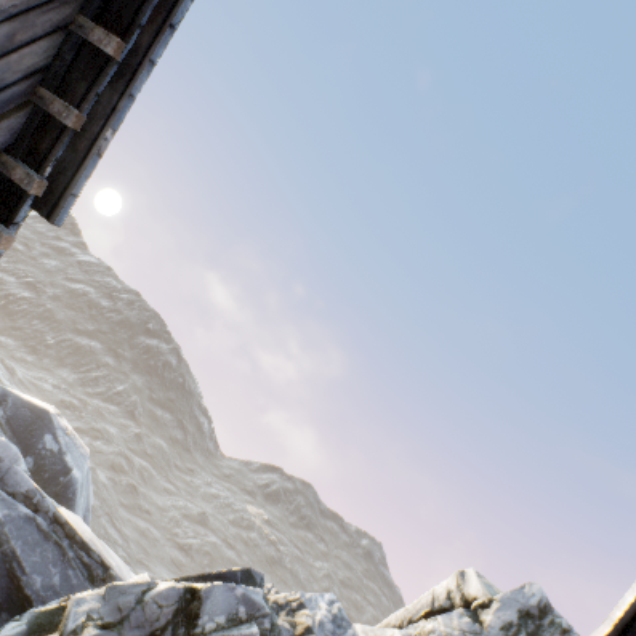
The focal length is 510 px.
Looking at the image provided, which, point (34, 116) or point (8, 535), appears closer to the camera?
point (34, 116)

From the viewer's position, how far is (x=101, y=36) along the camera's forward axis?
237 centimetres

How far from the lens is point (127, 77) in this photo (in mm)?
2467

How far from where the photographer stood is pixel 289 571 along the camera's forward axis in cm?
7809

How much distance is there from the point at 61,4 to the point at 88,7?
142 mm

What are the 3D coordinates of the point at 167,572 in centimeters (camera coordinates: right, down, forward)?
(-1383, 2260, 4540)

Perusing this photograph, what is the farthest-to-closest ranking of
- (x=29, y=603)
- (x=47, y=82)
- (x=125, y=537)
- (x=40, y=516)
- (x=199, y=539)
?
1. (x=199, y=539)
2. (x=125, y=537)
3. (x=40, y=516)
4. (x=29, y=603)
5. (x=47, y=82)

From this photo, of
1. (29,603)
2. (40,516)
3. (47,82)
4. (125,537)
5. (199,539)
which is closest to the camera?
(47,82)

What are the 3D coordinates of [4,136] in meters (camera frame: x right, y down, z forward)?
(-1.64, -0.95, 2.40)

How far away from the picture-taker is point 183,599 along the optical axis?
7943mm

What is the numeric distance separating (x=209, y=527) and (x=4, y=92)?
232 feet

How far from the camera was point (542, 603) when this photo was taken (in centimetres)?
915

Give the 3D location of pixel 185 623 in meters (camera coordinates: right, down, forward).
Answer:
(-2.09, 4.61, 7.78)

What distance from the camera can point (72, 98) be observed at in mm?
2491

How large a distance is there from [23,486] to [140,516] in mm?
46292

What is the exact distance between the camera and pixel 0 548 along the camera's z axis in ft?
30.9

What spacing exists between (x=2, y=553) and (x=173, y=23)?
423 inches

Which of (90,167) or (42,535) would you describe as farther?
(42,535)

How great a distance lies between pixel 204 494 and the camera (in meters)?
78.9

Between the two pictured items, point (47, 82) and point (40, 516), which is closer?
point (47, 82)

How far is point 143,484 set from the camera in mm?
61784

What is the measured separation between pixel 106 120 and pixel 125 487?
5882 centimetres

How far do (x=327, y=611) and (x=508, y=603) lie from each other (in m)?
2.93
